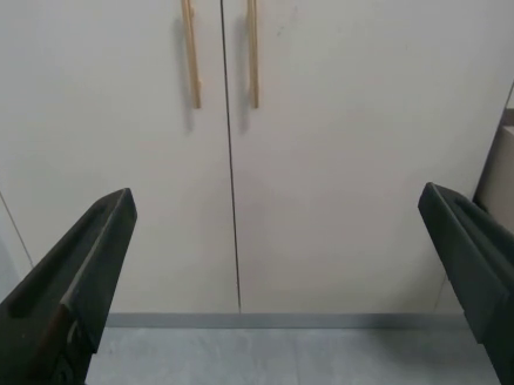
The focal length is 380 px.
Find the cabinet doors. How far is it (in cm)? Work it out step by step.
Pixel: (346, 153)
Endpoints: (232, 156), (486, 156)
Apparent size = 486 - 232 = 254 px
True size ≈ 38.9 cm
Depth = focal length · true size / apparent size = 380 · 38.9 / 254 = 58.2 cm
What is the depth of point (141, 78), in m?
0.526
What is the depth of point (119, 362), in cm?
82.1
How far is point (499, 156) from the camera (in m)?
0.577
